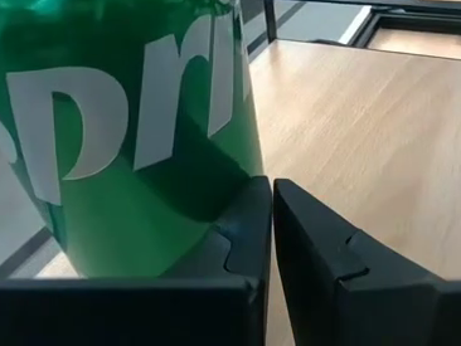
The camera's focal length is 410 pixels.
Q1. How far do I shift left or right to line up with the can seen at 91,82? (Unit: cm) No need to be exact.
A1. 4 centimeters left, approximately.

